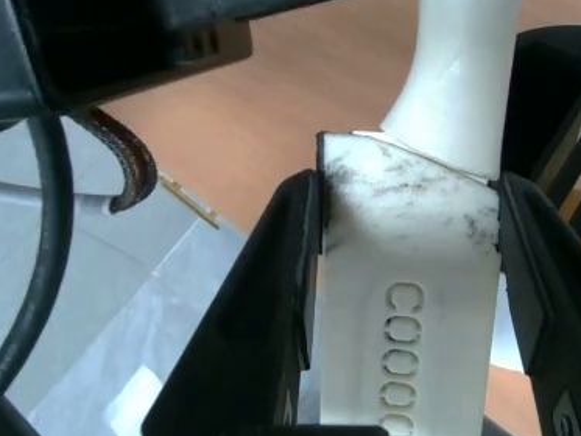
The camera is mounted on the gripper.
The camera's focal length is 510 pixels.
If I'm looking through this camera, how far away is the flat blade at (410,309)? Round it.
Estimated at 0.13 metres.

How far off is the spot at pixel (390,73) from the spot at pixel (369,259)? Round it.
roughly 0.47 metres

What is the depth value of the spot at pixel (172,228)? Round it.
1.48 metres or so.

